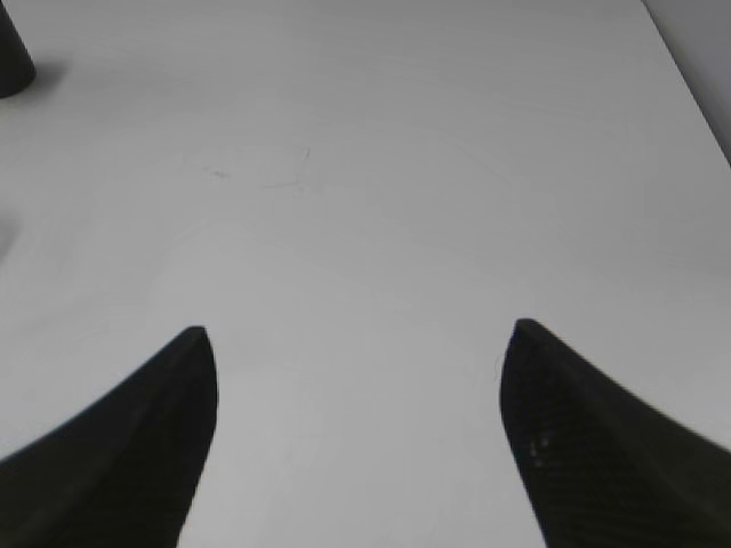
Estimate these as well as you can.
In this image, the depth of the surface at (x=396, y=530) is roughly 28.2 centimeters.
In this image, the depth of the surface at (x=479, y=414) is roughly 31.9 centimeters.
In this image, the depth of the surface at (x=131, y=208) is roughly 42.7 centimeters.
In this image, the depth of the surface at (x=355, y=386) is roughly 33.1 centimeters.
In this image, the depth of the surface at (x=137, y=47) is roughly 56.5 centimeters.
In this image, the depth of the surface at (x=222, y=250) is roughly 39.9 centimeters.
